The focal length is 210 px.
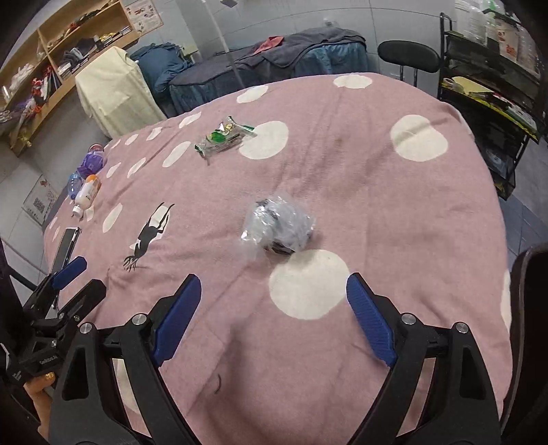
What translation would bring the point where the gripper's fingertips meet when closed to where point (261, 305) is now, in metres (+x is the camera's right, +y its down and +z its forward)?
(-0.011, 0.028, 0.024)

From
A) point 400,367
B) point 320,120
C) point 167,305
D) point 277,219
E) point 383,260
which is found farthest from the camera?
point 320,120

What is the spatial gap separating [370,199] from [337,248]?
0.059m

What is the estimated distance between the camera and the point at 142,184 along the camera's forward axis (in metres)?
0.343

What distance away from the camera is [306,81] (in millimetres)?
323

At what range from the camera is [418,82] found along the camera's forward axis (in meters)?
0.647

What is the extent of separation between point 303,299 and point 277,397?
7.9cm

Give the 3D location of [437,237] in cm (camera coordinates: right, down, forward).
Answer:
(12.2, 1.2, 12.4)

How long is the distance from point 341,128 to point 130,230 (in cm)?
32.3

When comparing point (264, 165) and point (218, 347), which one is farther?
point (264, 165)

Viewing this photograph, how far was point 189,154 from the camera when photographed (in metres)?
0.319

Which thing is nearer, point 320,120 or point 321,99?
point 320,120

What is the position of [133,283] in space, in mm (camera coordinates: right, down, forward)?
(-157, 68, 186)

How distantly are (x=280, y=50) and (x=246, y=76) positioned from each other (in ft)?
0.552

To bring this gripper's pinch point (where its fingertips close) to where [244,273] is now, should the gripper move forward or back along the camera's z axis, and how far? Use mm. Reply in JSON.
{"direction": "forward", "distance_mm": 51}

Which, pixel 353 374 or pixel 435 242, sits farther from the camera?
pixel 435 242

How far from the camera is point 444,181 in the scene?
0.140 metres

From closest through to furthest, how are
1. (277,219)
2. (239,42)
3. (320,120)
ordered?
(277,219)
(320,120)
(239,42)

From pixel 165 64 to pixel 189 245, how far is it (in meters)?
2.356

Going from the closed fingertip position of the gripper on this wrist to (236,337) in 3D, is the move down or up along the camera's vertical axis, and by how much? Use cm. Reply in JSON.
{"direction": "down", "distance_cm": 4.6}

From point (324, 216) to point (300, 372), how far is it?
146mm

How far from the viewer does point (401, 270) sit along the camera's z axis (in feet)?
0.430

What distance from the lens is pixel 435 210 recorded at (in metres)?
0.134

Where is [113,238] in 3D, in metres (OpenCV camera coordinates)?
(-0.273, 0.029, 0.279)

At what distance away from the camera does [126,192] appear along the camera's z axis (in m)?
0.357

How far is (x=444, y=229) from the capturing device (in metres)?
0.123

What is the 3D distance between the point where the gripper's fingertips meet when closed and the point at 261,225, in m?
0.056
